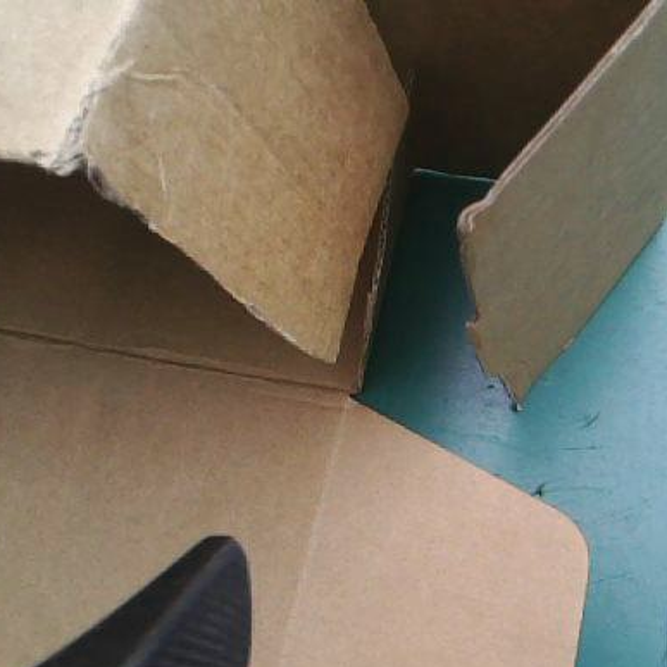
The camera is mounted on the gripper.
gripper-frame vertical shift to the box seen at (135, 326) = 2.8 cm down
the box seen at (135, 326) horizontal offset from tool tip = 12.4 cm to the left
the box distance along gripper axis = 21.7 cm
